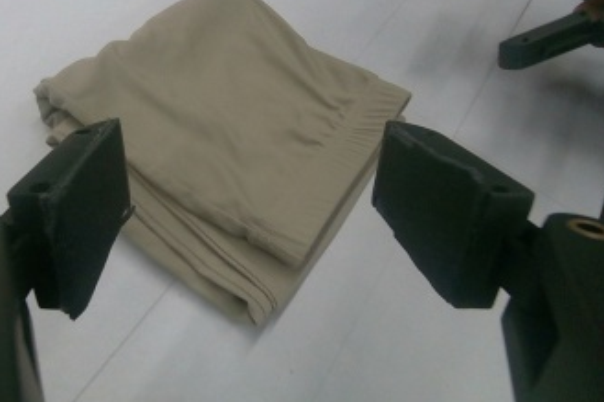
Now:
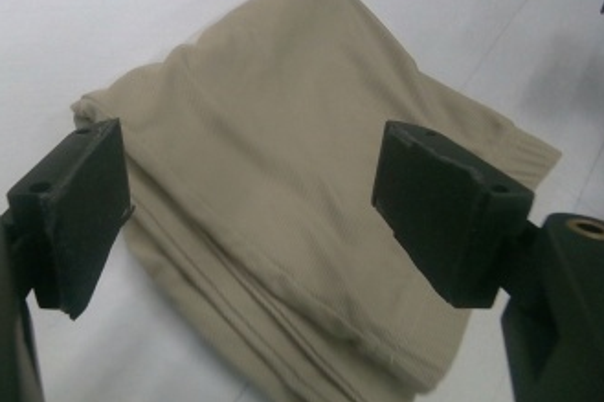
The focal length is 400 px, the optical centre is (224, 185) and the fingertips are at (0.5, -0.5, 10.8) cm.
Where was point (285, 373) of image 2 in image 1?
[196, 263]
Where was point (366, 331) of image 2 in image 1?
[250, 223]
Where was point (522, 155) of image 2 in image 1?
[381, 97]
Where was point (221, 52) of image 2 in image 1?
[144, 44]
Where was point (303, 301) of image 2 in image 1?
[206, 209]
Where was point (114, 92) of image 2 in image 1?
[62, 77]
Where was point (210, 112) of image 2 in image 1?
[136, 86]
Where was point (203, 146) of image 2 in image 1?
[131, 109]
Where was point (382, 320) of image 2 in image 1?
[261, 213]
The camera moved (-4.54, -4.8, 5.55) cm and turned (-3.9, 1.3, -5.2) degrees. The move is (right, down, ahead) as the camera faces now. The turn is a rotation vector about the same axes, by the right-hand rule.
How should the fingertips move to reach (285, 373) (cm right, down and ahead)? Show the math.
Same point in image 1: (196, 263)
Lens distortion: small
Without the rotation = (196, 263) rotated by (3.9, -1.3, 5.2) degrees = (182, 232)
Disparity in y = 232 - 373 = -141 px
Pixels from centre = 232 - 185 = 47 px
Depth = (focal length · move down - pixels from centre · move ahead) / disparity = (400 · (-4.8) - 47 · 5.55) / (-141) = (-1920 - 260.85) / (-141) = -2180.85 / (-141) = 15.5 cm
Right of the camera = (x - centre x) · depth / focal length = (285 - 224) · 15.5 / 400 = 2.4 cm
Down from the camera = (y - centre y) · depth / focal length = (373 - 185) · 15.5 / 400 = 7.3 cm
Offset = (right, down, depth) - fingertips = (2.4, 7.3, 15.5) - (0.5, -0.5, 10.8) = (1.9, 7.8, 4.7) cm
Between the fingers? no
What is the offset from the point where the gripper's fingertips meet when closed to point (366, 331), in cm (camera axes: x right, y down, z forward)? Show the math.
Same point in image 1: (250, 223)
Lens distortion: small
Without the rotation = (250, 223) rotated by (3.9, -1.3, 5.2) degrees = (239, 197)
Disparity in y = 197 - 331 = -134 px
Pixels from centre = 197 - 185 = 12 px
Depth = (focal length · move down - pixels from centre · move ahead) / disparity = (400 · (-4.8) - 12 · 5.55) / (-134) = (-1920 - 66.6) / (-134) = -1986.6 / (-134) = 14.8 cm
Right of the camera = (x - centre x) · depth / focal length = (366 - 224) · 14.8 / 400 = 5.3 cm
Down from the camera = (y - centre y) · depth / focal length = (331 - 185) · 14.8 / 400 = 5.4 cm
Offset = (right, down, depth) - fingertips = (5.3, 5.4, 14.8) - (0.5, -0.5, 10.8) = (4.8, 5.9, 4.0) cm
Between the fingers? no
